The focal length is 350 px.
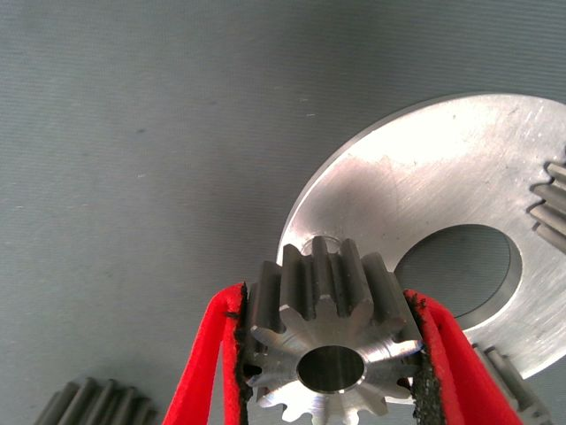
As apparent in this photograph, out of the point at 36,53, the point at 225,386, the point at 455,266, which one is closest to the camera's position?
the point at 225,386

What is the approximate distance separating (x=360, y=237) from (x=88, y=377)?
136 mm

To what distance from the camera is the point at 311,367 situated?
0.08 metres

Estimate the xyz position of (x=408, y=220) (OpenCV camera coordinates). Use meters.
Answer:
(0.041, 0.001, 0.120)

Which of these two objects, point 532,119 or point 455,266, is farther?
point 455,266

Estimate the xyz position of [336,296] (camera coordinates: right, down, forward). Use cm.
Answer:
(1.0, 1.7, 7.5)

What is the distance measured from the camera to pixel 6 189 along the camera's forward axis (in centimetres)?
11.5

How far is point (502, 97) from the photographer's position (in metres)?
0.10

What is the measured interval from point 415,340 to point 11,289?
0.481 ft

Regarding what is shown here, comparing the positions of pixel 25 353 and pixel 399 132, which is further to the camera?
pixel 25 353

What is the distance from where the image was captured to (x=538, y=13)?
0.330 feet

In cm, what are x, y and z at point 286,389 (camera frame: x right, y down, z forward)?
(-0.1, 4.1, 8.1)

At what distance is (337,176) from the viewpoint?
11.1cm

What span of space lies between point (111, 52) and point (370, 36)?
7.6 centimetres

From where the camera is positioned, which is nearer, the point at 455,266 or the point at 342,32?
the point at 342,32

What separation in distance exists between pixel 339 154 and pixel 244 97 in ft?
0.11

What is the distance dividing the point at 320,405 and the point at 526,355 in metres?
0.11

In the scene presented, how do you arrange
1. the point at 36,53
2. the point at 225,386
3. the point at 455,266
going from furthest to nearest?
1. the point at 455,266
2. the point at 36,53
3. the point at 225,386

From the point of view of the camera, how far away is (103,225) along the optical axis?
12.2cm

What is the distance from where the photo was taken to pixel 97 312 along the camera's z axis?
0.454ft

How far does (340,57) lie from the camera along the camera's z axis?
10.3 cm

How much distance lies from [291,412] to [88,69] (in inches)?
4.36

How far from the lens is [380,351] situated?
76mm
